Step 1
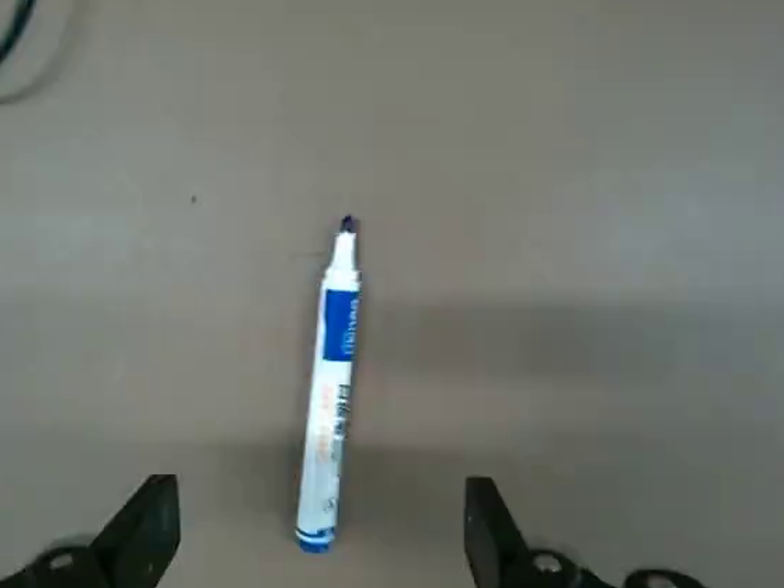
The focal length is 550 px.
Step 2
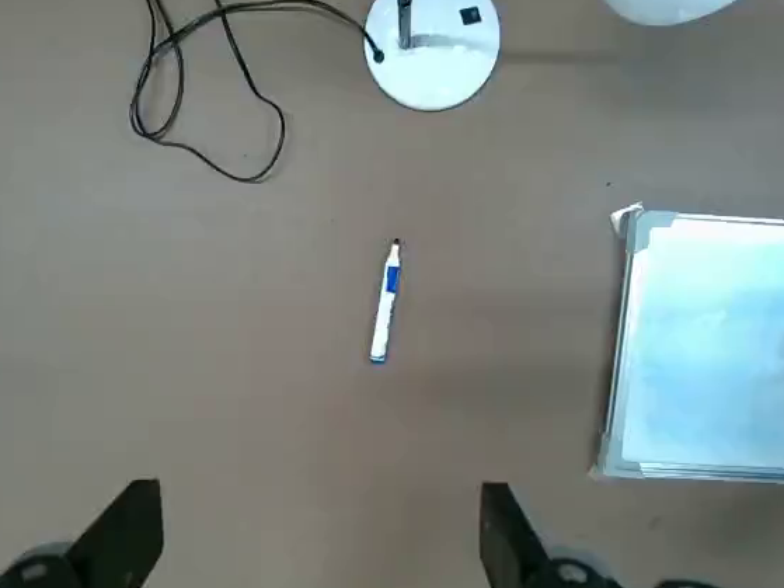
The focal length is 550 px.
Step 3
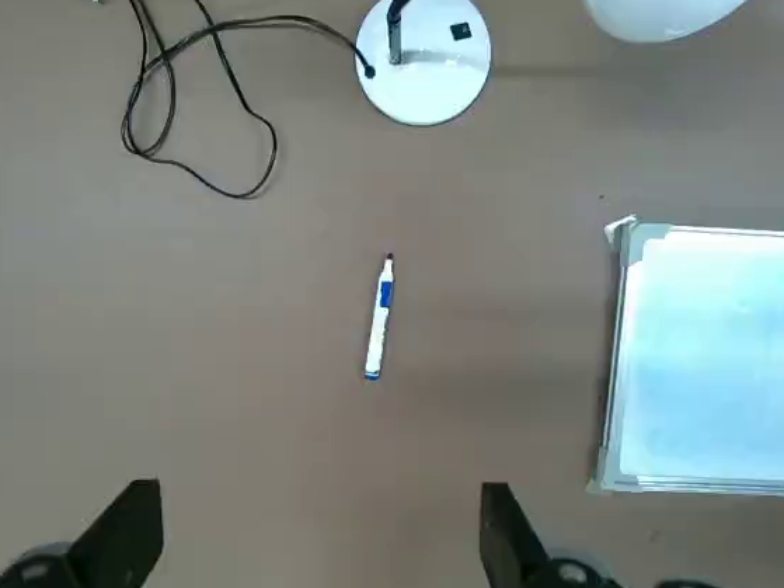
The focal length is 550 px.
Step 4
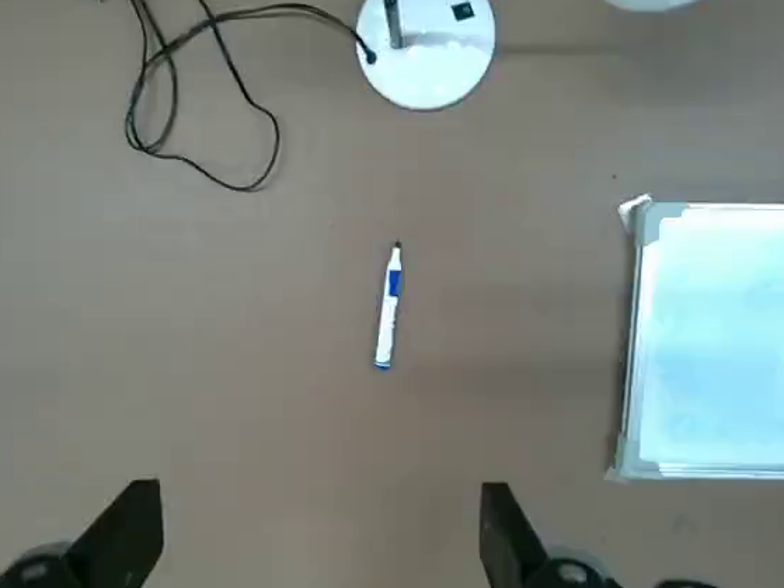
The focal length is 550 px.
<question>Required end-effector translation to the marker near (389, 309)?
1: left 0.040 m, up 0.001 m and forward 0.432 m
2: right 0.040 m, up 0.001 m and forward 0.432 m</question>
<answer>2: right 0.040 m, up 0.001 m and forward 0.432 m</answer>
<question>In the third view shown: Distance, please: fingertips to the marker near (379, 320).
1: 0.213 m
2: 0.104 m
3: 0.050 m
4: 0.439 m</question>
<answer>4: 0.439 m</answer>
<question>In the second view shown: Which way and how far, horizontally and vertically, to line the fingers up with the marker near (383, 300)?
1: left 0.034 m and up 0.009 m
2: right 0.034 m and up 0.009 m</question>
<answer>2: right 0.034 m and up 0.009 m</answer>
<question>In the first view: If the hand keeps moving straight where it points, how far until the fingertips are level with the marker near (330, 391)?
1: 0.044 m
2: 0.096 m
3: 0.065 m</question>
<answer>3: 0.065 m</answer>
